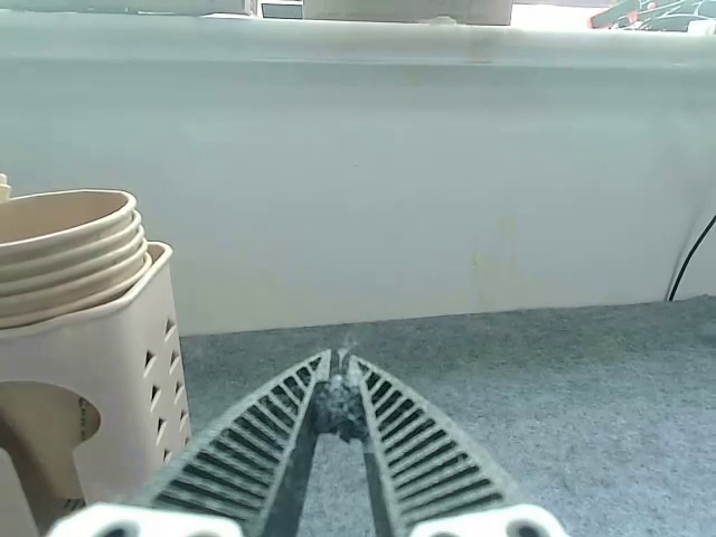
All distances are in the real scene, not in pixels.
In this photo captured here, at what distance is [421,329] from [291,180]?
18.8 cm

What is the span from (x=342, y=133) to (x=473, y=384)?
0.23 meters

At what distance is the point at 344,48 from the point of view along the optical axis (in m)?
0.39

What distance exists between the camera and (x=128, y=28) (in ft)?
1.18

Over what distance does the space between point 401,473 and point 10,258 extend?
139 mm

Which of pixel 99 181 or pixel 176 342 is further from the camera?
pixel 99 181

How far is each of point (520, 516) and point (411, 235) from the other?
0.41 m

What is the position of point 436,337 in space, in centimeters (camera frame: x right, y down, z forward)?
(6.2, 6.5, 47.6)

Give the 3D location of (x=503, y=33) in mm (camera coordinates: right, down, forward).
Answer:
(106, -189, 404)

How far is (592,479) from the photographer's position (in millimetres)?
311

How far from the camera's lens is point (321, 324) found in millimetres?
498

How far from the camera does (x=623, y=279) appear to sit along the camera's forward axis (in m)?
0.54

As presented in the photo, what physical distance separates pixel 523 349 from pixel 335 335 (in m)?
0.17

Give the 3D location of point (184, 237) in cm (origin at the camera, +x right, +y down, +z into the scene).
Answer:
(-16.5, -2.8, 44.4)

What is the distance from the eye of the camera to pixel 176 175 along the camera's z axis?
42.2 centimetres

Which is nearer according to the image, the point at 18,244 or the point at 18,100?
the point at 18,244

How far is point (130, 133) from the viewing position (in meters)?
0.40

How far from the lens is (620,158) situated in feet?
1.58

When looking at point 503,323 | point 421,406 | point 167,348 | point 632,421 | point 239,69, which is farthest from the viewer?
point 503,323

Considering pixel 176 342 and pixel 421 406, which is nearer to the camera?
pixel 421 406

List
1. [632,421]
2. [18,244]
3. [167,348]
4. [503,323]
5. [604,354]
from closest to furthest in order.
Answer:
[18,244] → [167,348] → [632,421] → [604,354] → [503,323]

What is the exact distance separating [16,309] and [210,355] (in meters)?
0.29

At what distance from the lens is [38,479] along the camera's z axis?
0.20 metres
